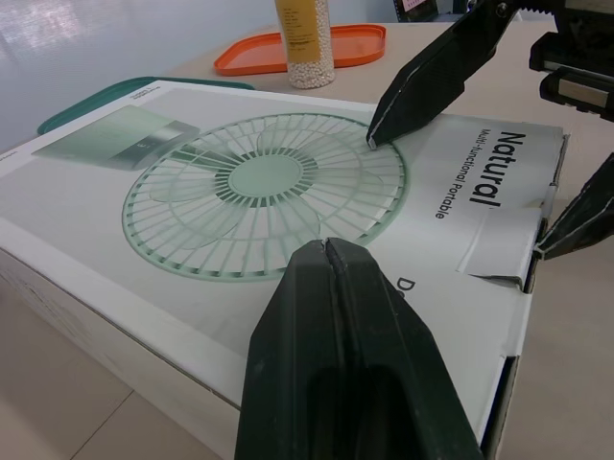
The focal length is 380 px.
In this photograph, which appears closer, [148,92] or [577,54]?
[577,54]

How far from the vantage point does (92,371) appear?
0.187 m

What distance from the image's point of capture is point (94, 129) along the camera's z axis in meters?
0.200

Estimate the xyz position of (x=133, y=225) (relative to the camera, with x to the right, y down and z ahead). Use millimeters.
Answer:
(-62, -2, 133)

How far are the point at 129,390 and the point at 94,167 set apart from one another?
10.4cm

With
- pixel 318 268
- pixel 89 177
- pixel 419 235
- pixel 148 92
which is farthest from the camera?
pixel 148 92

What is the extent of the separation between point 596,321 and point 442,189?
119 mm

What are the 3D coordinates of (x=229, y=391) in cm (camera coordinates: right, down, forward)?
(-1.7, 3.5, 8.3)

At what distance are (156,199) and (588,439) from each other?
18.6cm

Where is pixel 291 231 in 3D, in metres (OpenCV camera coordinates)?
(-0.005, 0.000, 0.121)

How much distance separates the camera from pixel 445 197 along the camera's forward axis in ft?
0.413

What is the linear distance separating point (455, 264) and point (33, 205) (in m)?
0.159

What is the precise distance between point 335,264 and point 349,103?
0.121 metres

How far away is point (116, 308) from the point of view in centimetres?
10.6

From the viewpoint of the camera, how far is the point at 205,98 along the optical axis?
217mm

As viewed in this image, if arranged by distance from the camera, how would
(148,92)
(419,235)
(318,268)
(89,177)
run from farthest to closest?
(148,92)
(89,177)
(419,235)
(318,268)

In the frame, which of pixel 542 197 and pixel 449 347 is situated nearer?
pixel 449 347

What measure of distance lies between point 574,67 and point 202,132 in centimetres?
15.9

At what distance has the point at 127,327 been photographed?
101mm

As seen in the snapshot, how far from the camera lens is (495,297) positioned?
95mm

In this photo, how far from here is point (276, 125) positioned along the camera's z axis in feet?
0.585

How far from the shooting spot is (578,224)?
0.104 metres
